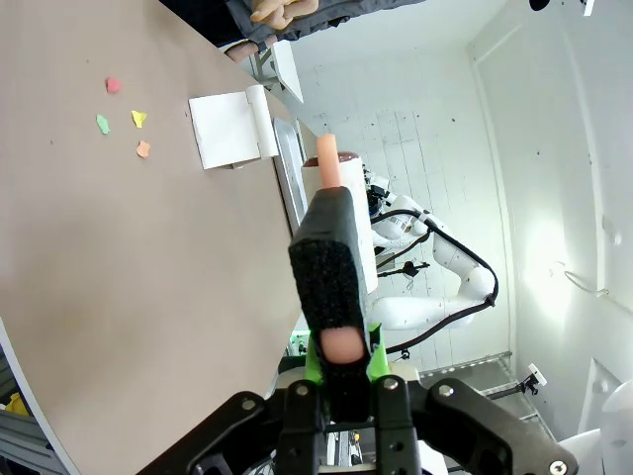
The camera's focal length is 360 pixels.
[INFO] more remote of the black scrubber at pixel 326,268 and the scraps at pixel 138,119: scraps
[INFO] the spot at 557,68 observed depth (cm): 201.2
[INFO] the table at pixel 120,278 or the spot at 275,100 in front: table at pixel 120,278
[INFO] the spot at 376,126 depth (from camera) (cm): 386.2
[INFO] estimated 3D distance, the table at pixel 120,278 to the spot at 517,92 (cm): 352.9
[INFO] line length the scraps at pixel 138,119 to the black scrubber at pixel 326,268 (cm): 32.8
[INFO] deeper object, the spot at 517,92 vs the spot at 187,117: spot at 517,92
